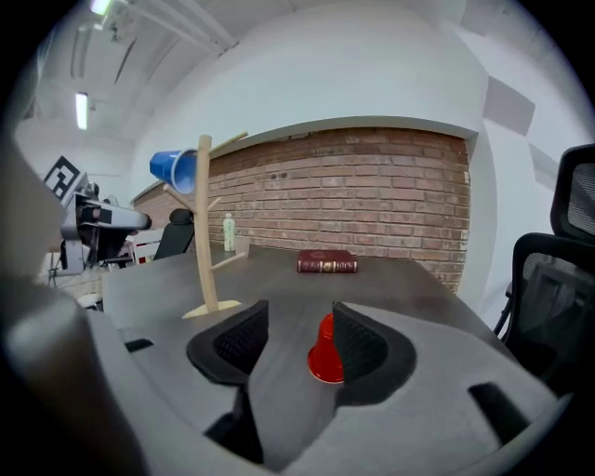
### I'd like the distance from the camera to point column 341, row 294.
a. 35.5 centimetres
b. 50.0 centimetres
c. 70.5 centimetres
a

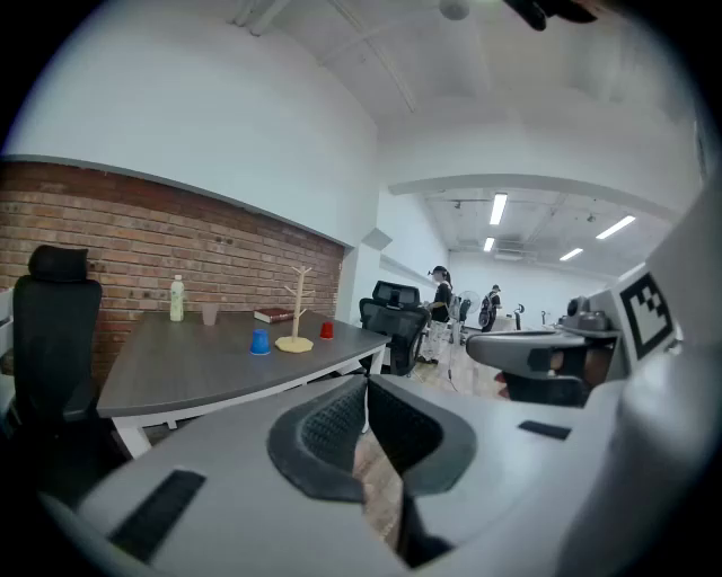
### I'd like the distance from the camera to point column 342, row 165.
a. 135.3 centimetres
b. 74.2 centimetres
a

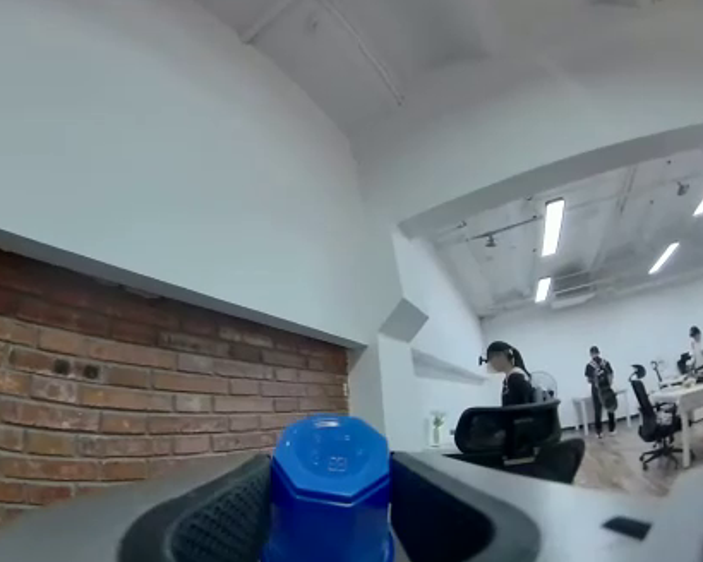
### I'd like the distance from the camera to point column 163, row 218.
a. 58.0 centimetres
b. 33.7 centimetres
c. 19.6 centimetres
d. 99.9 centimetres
a

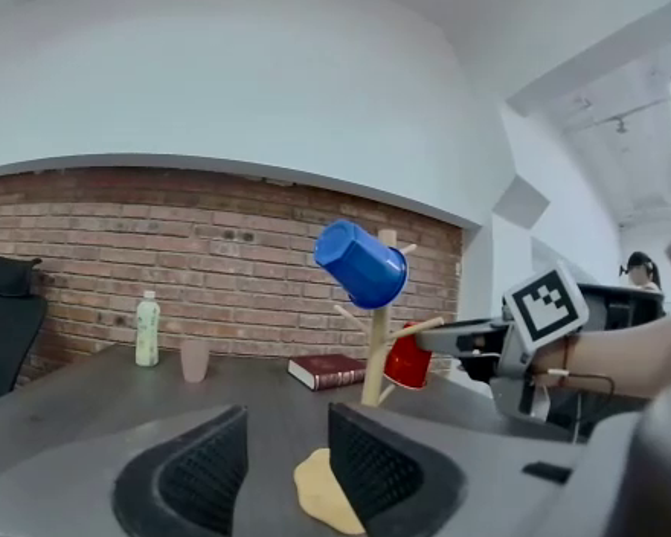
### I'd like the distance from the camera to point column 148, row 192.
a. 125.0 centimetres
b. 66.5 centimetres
b

